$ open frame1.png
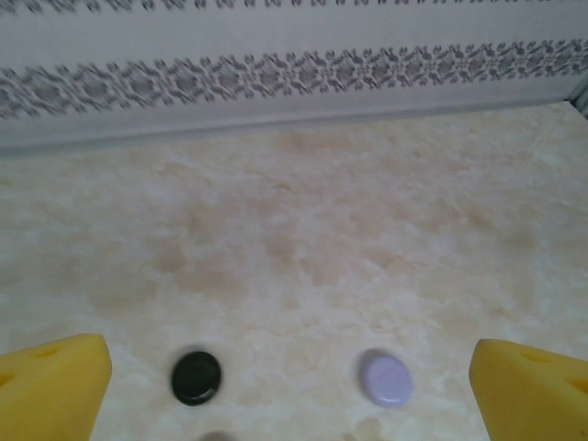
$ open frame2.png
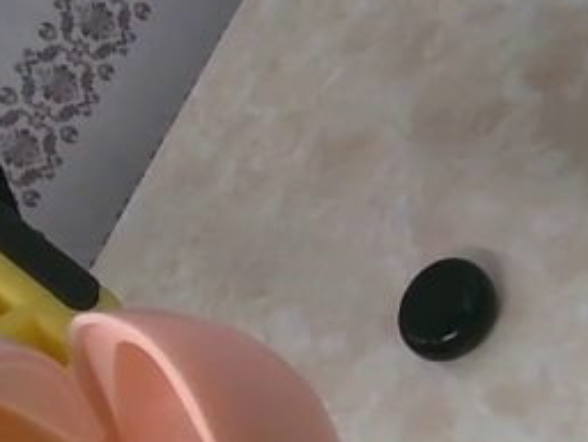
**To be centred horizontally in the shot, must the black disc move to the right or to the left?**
Left

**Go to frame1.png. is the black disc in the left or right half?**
Left

